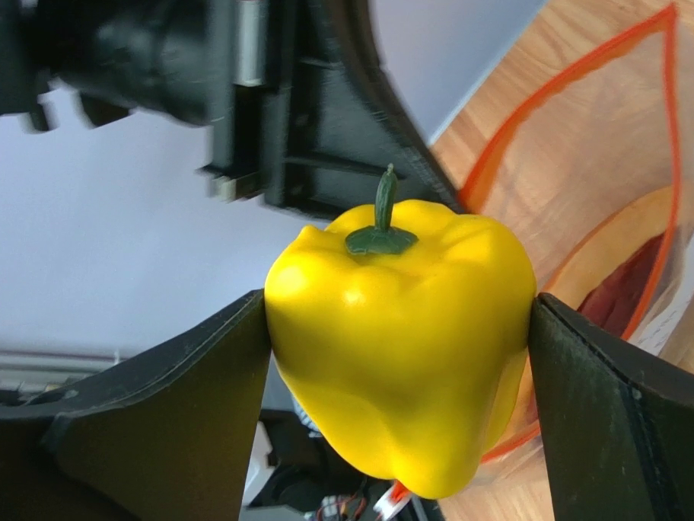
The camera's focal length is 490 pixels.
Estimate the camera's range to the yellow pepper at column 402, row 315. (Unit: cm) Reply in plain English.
Measured from the camera, the yellow pepper at column 402, row 315 is 11.9 cm away.
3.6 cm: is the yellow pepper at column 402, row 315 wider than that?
Yep
